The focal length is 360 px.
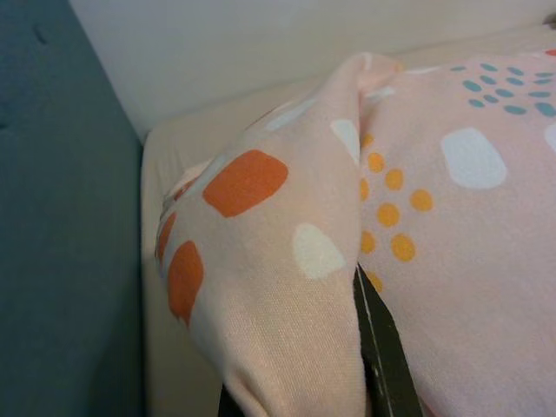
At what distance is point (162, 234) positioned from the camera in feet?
0.336

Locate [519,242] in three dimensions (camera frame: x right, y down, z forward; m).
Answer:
(0.063, 0.009, 0.092)

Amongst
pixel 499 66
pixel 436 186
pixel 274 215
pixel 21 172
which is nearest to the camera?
pixel 274 215

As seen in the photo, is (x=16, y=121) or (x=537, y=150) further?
(x=16, y=121)

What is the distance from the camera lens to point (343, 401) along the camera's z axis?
6.2 cm

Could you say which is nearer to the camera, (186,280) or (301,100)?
(186,280)

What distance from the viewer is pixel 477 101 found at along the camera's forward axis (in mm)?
123

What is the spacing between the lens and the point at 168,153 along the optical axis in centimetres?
84.2

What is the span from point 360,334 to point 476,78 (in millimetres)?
118

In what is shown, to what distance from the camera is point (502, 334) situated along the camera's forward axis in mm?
85

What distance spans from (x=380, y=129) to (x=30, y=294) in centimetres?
38.7

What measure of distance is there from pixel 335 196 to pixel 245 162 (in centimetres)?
2.5

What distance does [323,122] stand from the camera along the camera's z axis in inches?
3.85

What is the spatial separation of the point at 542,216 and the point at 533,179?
12 millimetres

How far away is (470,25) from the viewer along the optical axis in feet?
3.023

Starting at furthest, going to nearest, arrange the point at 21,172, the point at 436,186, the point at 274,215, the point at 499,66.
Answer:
the point at 21,172
the point at 499,66
the point at 436,186
the point at 274,215

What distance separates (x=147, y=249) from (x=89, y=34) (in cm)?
47.7

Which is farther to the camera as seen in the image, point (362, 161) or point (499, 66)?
point (499, 66)

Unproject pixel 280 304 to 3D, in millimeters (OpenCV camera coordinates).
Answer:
(0, 18, 67)

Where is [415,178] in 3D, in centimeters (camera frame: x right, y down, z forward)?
(4.1, -0.9, 10.6)

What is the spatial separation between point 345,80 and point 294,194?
5.7 centimetres

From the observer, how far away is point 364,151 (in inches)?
4.52

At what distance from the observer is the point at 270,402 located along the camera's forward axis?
61 mm
